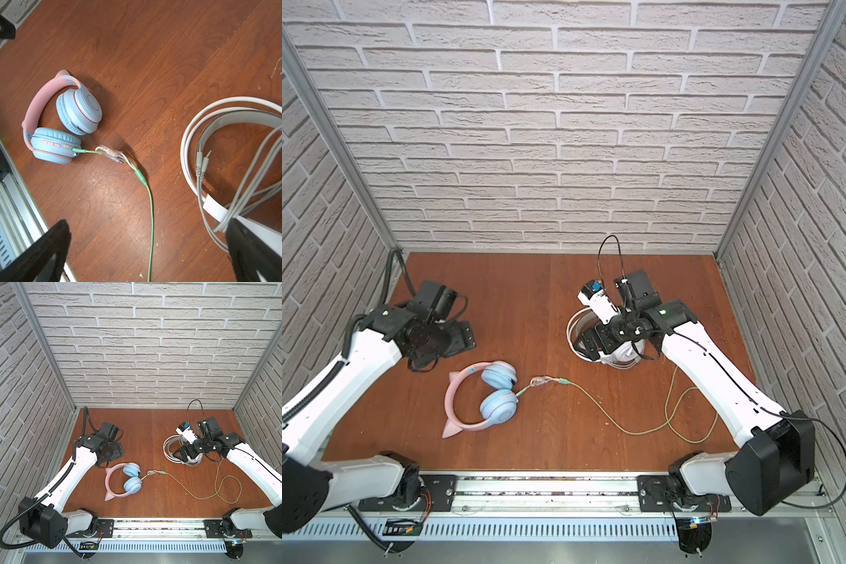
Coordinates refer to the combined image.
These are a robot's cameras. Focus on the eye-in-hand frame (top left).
How much farther forward along the tool axis is the white headband at 247,117 than the fingertips?
(A) 11.1cm (B) 17.1cm
(B)
gripper to the small plug at 111,155: go left or go right?
(A) left (B) right
(A)
Please say whether the white headband at 247,117 lies to the right of the robot's hand.
(A) No (B) Yes
(B)
Question for the scene: gripper goes 40cm ahead in its facing direction — is the small plug at 111,155 still beyond it?
(A) No (B) Yes
(A)
